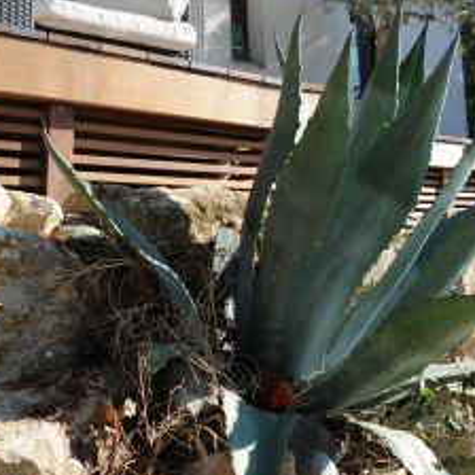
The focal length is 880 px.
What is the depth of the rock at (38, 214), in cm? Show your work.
Opposite edges: (8, 214), (63, 214)
True span ~ 15.4 cm
Apparent span = 63 - 8 = 55 px
Depth = focal length * true span / apparent span = 880 * 15.4 / 55 = 246.4 cm
